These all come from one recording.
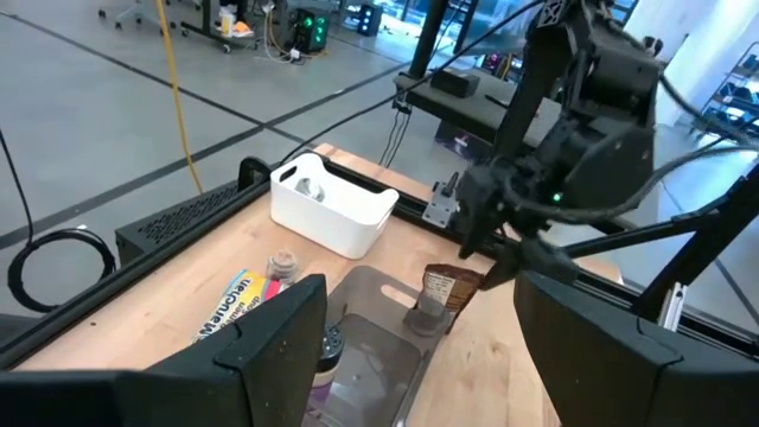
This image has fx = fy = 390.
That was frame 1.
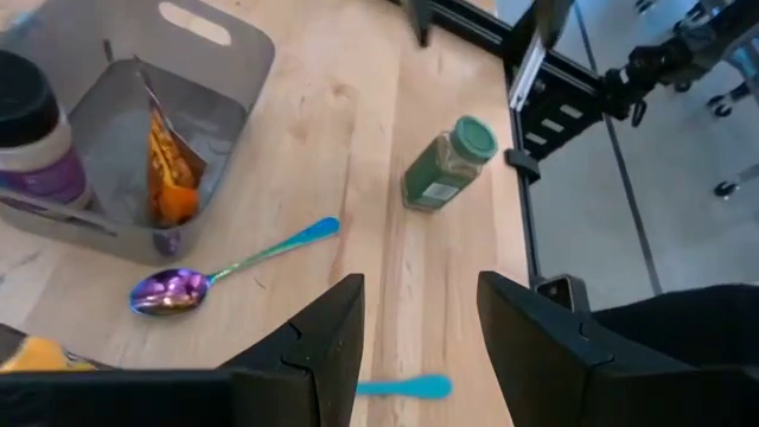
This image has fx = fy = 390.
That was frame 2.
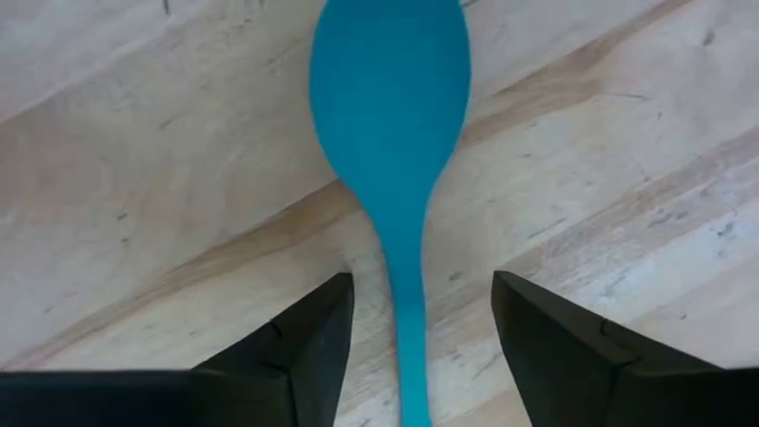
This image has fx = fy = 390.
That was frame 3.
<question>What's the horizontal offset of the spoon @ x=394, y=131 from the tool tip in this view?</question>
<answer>7 mm left</answer>
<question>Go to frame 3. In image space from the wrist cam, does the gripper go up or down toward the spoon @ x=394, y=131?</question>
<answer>Up</answer>
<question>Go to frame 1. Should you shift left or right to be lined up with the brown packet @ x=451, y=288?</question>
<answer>Right</answer>
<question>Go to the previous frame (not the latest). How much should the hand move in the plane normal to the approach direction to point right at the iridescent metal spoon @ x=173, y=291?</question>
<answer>150 mm left, then 78 mm down</answer>
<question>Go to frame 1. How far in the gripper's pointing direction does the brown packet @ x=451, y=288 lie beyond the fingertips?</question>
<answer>Approximately 341 mm</answer>
